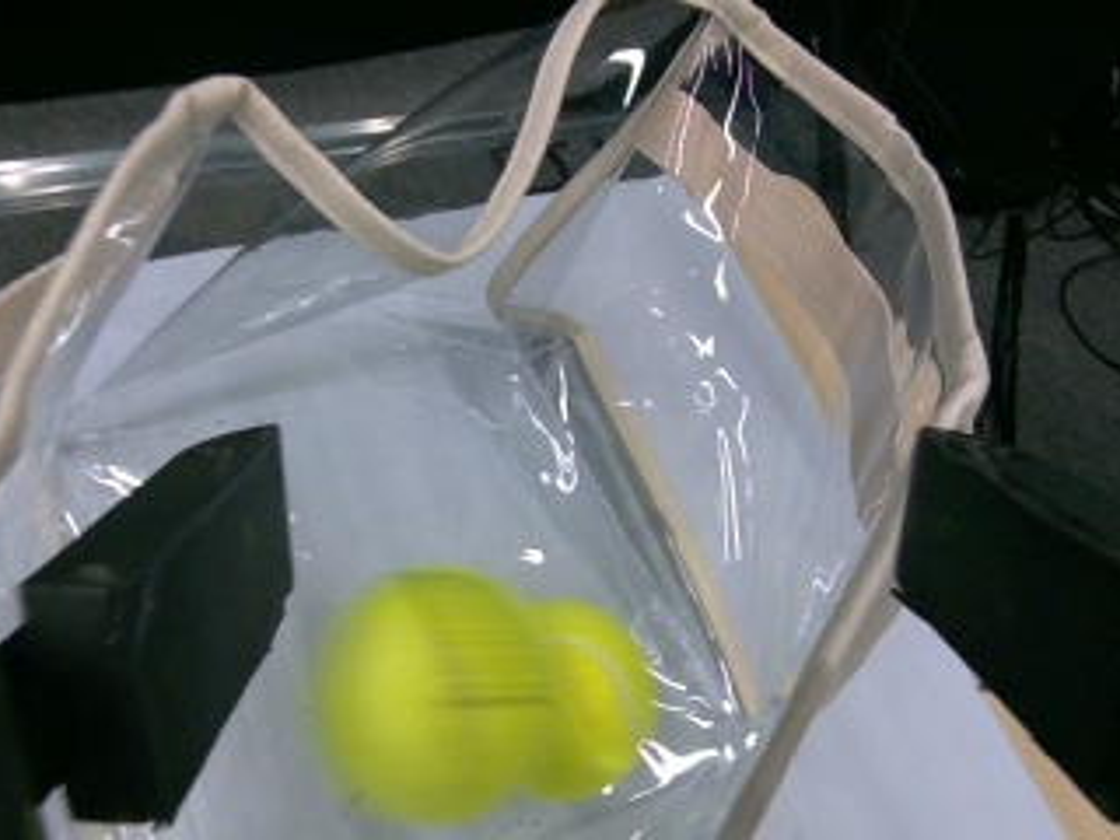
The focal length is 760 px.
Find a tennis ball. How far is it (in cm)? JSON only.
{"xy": [600, 677], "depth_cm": 24.5}
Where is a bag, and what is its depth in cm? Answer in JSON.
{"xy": [600, 369], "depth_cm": 36.6}
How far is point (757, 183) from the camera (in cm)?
26.5
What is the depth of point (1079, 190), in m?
1.477
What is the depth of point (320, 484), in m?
0.324
